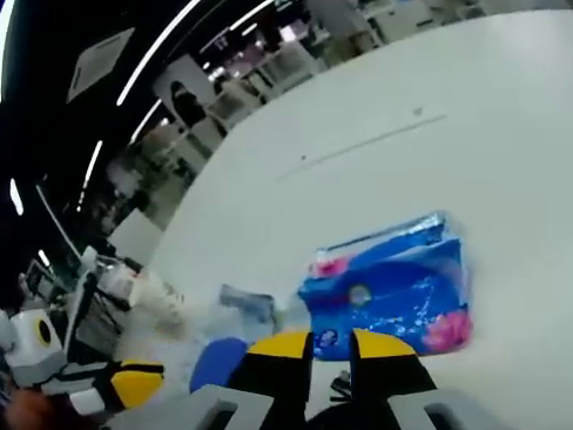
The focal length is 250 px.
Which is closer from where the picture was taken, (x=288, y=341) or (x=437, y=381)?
(x=288, y=341)

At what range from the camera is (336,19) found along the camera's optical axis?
1928 millimetres

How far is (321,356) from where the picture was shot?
6.83 inches

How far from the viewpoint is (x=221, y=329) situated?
257mm

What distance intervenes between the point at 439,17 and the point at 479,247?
3.331 metres

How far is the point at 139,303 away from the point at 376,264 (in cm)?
31.0

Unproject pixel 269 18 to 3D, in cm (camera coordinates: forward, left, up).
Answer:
(239.8, 32.4, 243.2)

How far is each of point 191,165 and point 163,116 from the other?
1456 millimetres

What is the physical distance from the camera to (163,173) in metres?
4.428

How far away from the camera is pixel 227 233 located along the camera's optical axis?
0.420 meters

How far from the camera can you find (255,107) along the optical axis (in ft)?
8.556

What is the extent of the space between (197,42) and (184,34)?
0.334 m

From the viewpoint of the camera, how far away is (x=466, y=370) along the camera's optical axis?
0.103 meters

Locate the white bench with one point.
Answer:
(548, 130)

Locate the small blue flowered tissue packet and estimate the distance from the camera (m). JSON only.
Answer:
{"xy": [396, 289], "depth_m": 0.165}

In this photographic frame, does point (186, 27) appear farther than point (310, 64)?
Yes

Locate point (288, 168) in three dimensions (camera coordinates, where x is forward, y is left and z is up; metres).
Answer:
(0.429, -0.002, 0.080)

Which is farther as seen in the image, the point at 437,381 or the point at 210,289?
the point at 210,289

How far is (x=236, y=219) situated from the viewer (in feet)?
1.414
